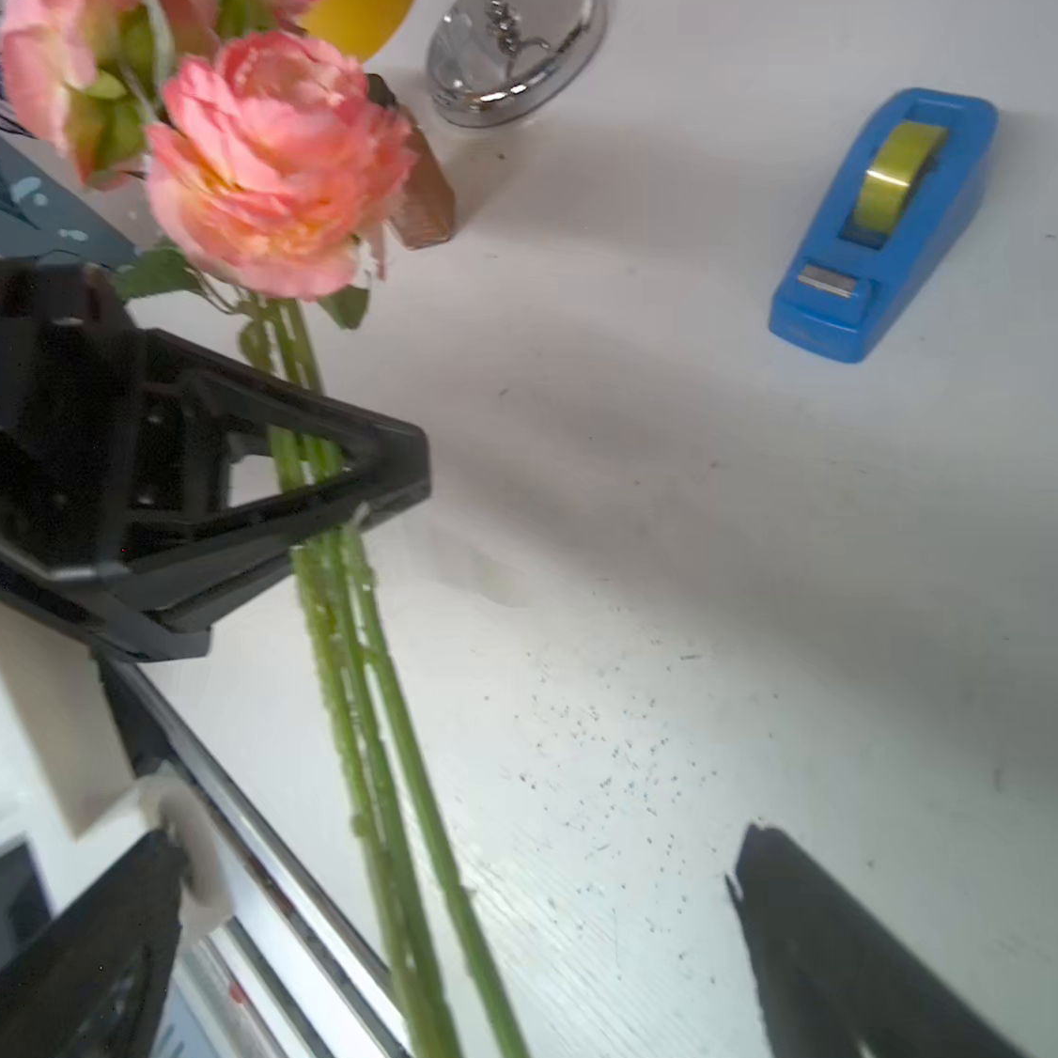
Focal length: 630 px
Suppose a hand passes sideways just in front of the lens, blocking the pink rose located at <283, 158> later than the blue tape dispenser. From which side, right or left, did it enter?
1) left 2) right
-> 2) right
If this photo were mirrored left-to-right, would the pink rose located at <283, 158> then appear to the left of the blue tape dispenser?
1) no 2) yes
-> 1) no
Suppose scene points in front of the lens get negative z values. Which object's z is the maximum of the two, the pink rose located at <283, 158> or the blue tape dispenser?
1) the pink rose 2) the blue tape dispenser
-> 1) the pink rose
